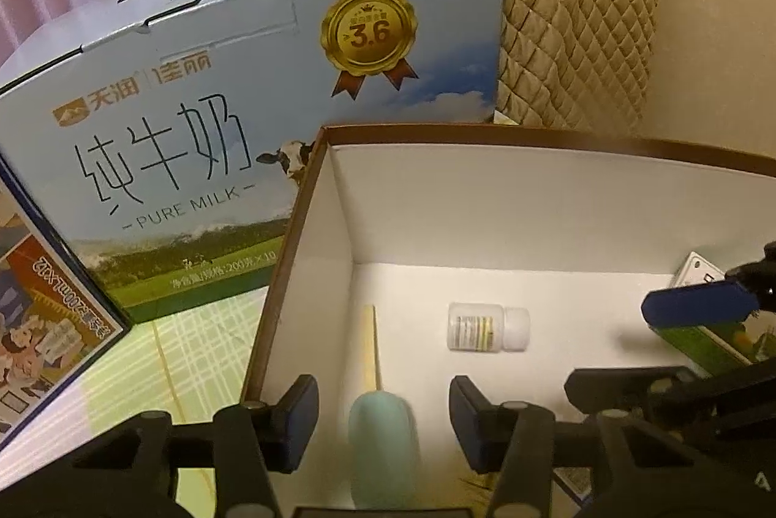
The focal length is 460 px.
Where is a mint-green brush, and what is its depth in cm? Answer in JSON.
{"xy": [380, 446], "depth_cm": 20.8}
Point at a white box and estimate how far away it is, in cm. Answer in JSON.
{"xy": [519, 192], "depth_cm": 24.6}
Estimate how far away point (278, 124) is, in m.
0.22
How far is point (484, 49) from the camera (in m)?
0.21
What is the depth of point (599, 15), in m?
0.46
